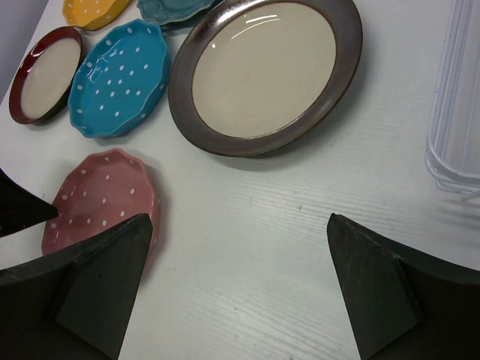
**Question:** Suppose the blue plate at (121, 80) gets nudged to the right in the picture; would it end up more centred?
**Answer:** yes

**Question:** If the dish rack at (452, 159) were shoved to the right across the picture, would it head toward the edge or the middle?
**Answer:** the edge

